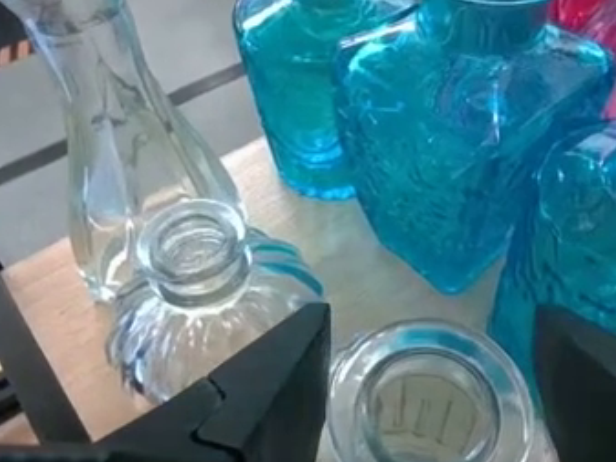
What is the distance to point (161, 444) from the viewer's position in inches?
2.43

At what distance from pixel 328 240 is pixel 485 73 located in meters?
0.112

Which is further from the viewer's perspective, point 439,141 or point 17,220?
point 17,220

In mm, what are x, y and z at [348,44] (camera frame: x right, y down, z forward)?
(12, -56, 178)

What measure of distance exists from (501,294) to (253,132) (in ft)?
5.418

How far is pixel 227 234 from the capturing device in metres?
0.159

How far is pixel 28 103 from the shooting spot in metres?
1.971

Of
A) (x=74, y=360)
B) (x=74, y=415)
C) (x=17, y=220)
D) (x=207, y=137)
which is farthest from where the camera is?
(x=207, y=137)

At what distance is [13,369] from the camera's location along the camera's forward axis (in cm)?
18.6

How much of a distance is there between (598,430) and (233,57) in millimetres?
2099

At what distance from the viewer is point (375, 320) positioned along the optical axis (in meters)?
0.221

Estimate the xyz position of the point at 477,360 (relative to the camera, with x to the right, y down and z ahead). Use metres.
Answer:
(0.030, 0.023, 0.103)

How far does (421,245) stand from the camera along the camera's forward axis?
0.205 m

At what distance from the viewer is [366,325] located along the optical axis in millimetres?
220

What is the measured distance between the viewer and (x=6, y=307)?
0.654ft

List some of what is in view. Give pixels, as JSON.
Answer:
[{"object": "clear vase", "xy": [426, 424]}]

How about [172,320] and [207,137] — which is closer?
[172,320]

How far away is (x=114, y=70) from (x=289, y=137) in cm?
8.2
